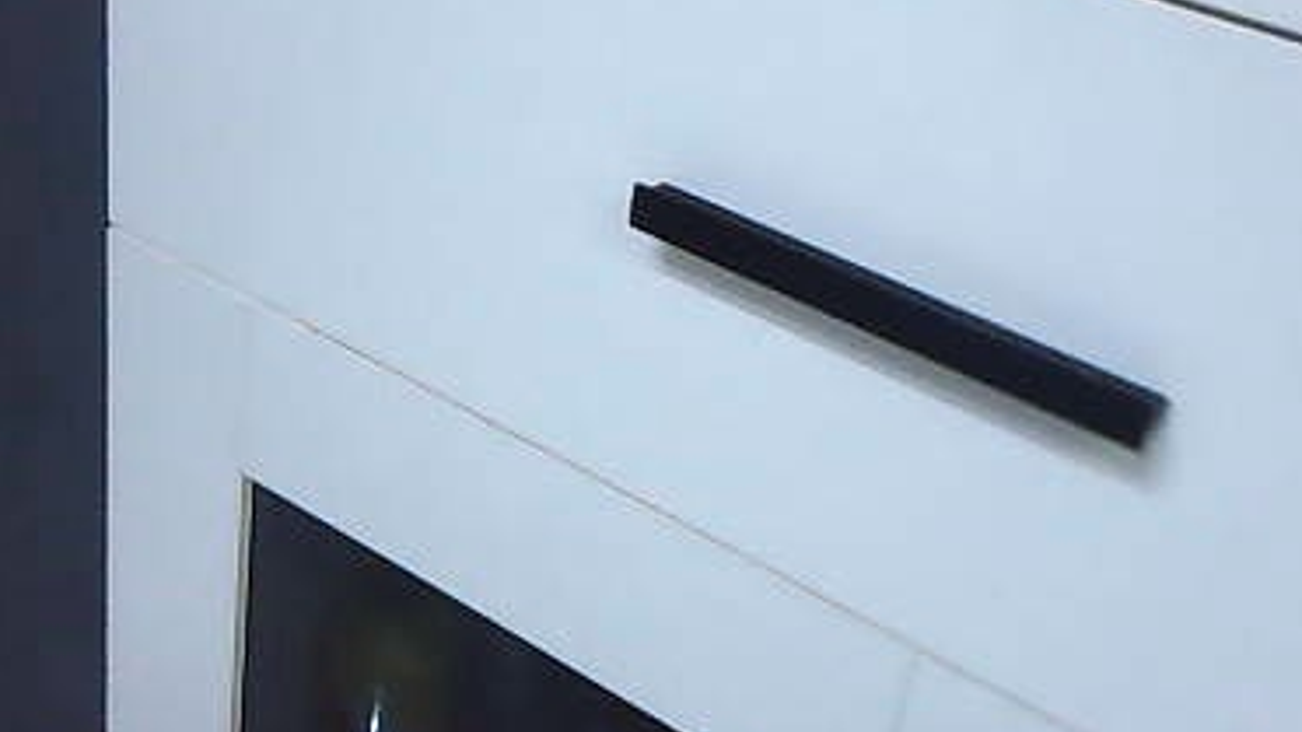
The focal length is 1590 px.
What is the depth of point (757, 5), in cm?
39.8
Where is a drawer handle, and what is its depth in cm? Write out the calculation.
Location: (1083, 394)
Opposite edges: (633, 201), (1153, 425)
Span in pixels = √((1153 − 633)² + (425 − 201)²) = 566 px
Physical span ≈ 14.4 cm
Depth = focal length × physical span ÷ span in pixels = 1590 × 14.4 ÷ 566 = 40.5 cm
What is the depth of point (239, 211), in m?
0.503
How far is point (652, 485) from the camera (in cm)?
46.1
